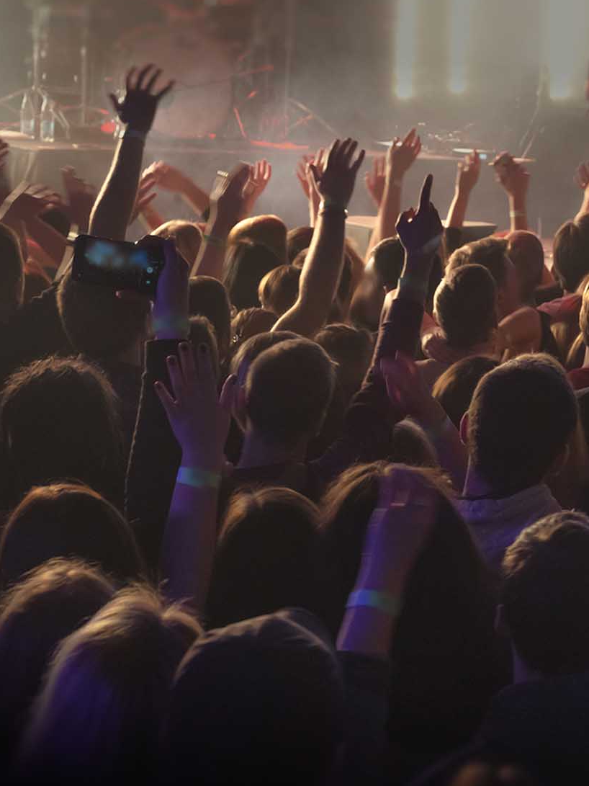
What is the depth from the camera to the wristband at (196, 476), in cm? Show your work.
Opposite edges: (176, 474), (221, 481)
Actual size parallel to the image plane ≈ 6.8 cm
Size in pixels = sqrt((221 - 176)^2 + (481 - 474)^2) = 46 px
Focal length ≈ 2320 px
Depth = focal length * actual size / size in pixels = 2320 * 6.8 / 46 = 343.0 cm
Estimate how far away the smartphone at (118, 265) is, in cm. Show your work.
Opposite edges: (71, 261), (164, 266)
Actual size parallel to the image plane ≈ 15.2 cm
Size in pixels = sqrt((164 - 71)^2 + (266 - 261)^2) = 93 px
Depth = focal length * actual size / size in pixels = 2320 * 15.2 / 93 = 379.2 cm
